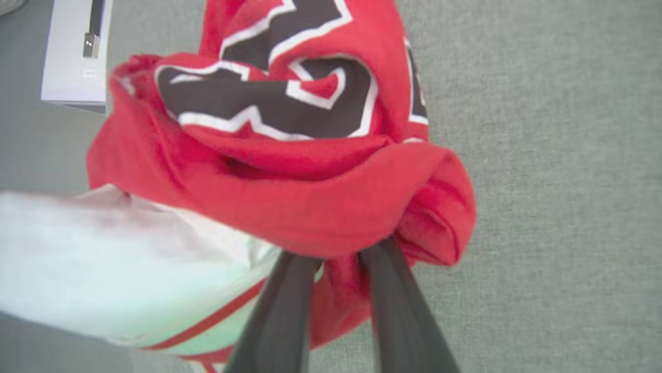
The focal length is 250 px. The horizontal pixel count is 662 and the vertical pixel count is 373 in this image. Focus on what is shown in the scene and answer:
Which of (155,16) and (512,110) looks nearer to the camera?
(512,110)

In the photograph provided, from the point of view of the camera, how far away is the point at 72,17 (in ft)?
1.383

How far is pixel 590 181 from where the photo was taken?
11.0 centimetres

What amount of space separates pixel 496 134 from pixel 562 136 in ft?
0.094

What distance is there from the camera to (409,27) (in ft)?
0.411

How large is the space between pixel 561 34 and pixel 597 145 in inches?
2.14

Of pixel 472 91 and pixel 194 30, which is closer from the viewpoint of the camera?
pixel 472 91

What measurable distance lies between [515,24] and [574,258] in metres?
0.114

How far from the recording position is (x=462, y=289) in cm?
12.1

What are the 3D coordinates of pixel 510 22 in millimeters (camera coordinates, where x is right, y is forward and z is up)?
(87, 117, 75)

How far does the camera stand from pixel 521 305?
11.6cm

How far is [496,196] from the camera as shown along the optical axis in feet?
0.386

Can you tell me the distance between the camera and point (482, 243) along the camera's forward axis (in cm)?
11.9

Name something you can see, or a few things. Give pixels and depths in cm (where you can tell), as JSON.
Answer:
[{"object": "garment", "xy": [290, 171]}, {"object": "pale flat box", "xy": [72, 52], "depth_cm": 42.2}]

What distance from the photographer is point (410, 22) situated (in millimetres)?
126

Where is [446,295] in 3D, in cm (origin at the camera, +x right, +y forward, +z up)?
(5.8, 12.3, -5.8)

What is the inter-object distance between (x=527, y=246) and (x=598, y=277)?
35mm
